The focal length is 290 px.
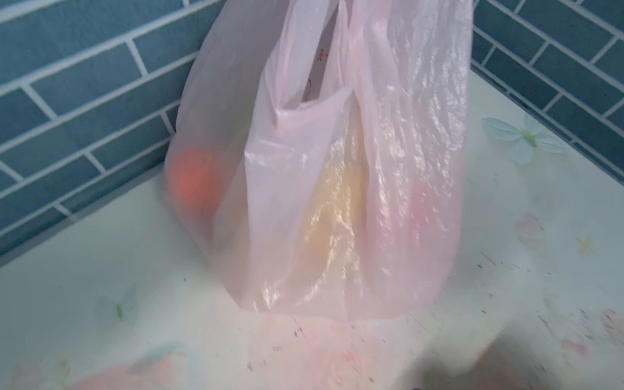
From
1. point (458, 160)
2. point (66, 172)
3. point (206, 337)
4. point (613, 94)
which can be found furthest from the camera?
point (613, 94)

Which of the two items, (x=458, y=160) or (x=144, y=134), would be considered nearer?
(x=458, y=160)

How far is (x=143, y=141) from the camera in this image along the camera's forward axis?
0.361 m

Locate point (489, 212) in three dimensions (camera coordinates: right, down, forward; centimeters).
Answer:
(22.8, 2.4, 37.7)

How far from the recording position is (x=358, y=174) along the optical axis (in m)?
0.196

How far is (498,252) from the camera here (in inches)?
13.78

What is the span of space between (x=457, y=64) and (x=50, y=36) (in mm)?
312

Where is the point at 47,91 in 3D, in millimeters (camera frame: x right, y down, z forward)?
(-239, -86, 263)

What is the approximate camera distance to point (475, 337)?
298mm

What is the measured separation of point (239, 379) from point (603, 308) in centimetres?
41.9

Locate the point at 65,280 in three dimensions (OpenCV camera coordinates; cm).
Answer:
(-26.0, 8.3, 28.3)

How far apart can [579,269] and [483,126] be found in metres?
0.212

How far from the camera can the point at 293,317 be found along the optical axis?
0.941ft

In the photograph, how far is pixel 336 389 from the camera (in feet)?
0.850

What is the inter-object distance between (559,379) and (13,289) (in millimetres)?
575

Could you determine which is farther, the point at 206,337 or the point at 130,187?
the point at 130,187

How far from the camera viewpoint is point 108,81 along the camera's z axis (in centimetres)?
29.4

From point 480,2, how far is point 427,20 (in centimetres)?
38.0

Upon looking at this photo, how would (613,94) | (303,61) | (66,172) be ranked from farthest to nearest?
1. (613,94)
2. (66,172)
3. (303,61)

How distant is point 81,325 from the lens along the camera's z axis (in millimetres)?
262

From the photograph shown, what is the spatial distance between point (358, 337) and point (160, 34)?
0.351 metres

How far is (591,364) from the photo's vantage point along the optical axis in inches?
11.77

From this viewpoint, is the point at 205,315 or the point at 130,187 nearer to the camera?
the point at 205,315
